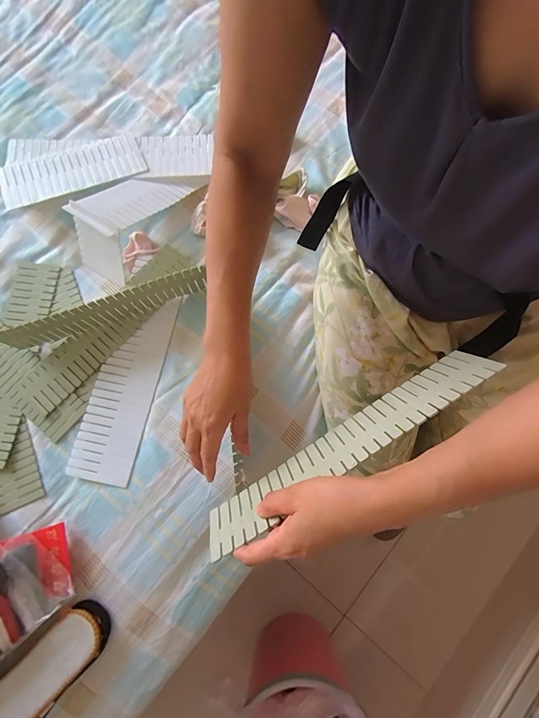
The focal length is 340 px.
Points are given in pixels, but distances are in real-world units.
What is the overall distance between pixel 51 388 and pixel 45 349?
2.63 inches

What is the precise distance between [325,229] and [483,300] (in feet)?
0.742

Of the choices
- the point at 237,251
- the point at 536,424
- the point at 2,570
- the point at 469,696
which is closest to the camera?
the point at 536,424

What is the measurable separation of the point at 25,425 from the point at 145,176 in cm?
43.2

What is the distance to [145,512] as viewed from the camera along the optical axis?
1.511 feet

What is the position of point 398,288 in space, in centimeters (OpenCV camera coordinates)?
(16.0, -8.8, 41.8)

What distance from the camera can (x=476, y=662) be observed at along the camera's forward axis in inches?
29.86

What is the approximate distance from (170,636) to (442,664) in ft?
2.595

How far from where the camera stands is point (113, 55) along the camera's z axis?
65.2 centimetres

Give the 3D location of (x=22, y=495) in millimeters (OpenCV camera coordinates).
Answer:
(-345, 192, 471)

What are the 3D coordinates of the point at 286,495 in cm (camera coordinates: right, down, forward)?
(1.5, 11.8, 29.0)

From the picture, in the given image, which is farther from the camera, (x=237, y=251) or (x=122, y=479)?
(x=122, y=479)

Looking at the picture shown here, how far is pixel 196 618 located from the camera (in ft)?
1.471

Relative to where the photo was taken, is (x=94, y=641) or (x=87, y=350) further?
(x=87, y=350)

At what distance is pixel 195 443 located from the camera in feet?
1.214

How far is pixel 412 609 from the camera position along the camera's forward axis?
1.043m

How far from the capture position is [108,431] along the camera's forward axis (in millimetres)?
486

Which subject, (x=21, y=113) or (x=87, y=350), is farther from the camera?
(x=21, y=113)

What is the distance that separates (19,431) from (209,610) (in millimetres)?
368

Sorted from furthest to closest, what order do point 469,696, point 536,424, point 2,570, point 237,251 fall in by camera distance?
point 469,696 > point 2,570 > point 237,251 > point 536,424

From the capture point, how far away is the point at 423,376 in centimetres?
36.3

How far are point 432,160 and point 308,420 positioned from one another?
35.2 cm

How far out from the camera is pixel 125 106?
0.639m
